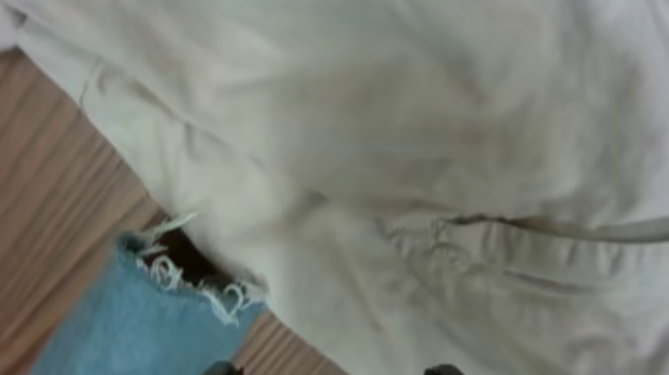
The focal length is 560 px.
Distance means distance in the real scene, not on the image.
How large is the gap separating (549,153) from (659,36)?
1.96 inches

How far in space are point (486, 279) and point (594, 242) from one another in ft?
0.146

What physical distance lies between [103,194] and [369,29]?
0.129m

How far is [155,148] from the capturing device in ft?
0.672

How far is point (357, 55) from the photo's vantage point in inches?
7.73

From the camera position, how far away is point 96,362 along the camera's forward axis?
195 millimetres

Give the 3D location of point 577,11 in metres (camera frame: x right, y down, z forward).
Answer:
(0.078, -0.056, 0.178)

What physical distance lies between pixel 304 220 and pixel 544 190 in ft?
0.295

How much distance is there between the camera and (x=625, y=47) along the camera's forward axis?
178 millimetres

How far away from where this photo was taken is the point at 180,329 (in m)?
0.200

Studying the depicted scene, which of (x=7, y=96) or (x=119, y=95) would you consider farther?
(x=7, y=96)

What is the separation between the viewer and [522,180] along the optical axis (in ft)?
0.667

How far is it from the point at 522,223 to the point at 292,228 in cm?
8.8

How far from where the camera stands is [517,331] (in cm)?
22.1

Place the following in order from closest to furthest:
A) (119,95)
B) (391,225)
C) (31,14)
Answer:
(31,14), (119,95), (391,225)

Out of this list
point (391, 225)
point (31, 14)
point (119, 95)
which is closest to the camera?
point (31, 14)

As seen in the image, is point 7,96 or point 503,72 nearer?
point 503,72

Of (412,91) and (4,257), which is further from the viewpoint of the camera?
(4,257)

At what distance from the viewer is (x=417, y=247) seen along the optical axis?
0.736 feet

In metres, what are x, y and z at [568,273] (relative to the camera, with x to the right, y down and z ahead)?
(0.086, 0.031, 0.204)

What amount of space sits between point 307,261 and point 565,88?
0.114 meters

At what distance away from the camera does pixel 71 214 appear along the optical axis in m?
0.231

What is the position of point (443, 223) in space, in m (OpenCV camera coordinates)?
(0.042, 0.014, 0.217)
